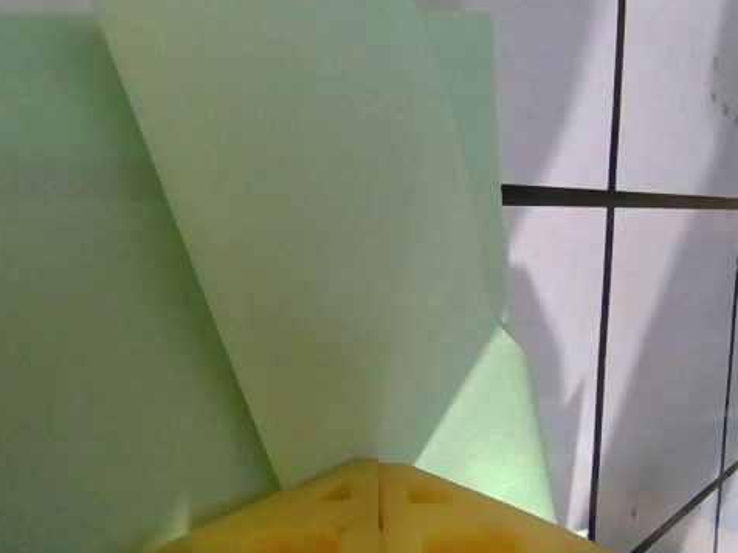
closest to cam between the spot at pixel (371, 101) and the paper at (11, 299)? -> The paper at (11, 299)
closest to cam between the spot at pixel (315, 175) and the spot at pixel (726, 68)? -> The spot at pixel (315, 175)
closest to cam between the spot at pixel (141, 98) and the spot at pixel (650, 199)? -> The spot at pixel (141, 98)
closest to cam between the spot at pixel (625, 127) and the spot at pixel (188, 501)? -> The spot at pixel (188, 501)
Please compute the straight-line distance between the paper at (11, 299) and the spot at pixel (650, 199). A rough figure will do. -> Approximately 15 cm
